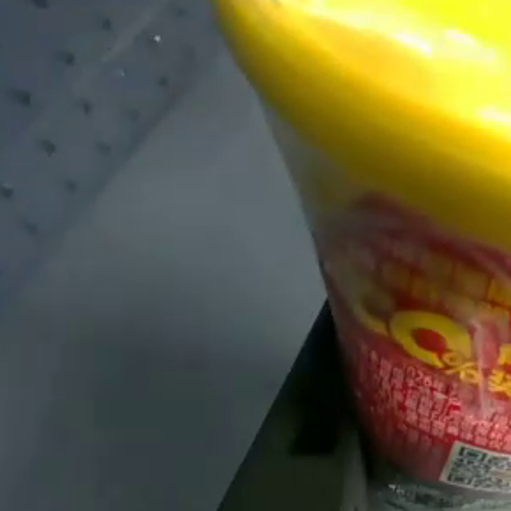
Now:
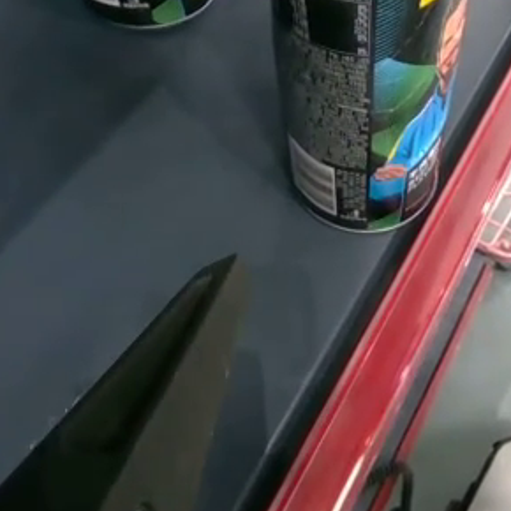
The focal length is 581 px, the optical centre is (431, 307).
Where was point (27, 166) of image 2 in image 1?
out of view
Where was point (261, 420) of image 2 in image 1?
out of view
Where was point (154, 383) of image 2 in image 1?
on the gripper
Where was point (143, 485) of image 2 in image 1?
on the gripper
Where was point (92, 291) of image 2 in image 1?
out of view
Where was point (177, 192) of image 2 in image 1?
out of view
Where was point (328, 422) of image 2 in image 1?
out of view
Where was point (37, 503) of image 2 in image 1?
on the gripper
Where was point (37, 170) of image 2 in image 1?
out of view
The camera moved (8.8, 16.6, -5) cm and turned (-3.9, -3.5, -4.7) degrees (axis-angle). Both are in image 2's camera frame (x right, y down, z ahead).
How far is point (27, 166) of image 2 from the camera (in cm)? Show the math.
In image 1: out of view, so can't triangulate
Depth by eye ≈ 25.1 cm
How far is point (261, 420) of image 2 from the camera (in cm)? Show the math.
In image 1: out of view, so can't triangulate
Depth by eye ≈ 21.8 cm
